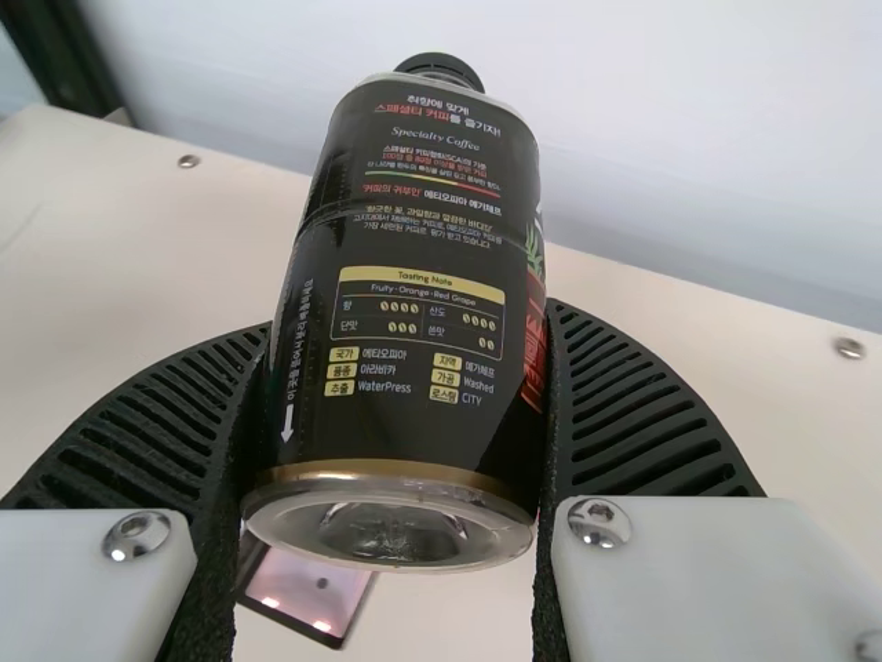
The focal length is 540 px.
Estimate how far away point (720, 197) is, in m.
0.33
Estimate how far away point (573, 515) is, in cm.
6.6
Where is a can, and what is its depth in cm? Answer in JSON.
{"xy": [403, 447], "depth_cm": 8.4}
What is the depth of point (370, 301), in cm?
9.4
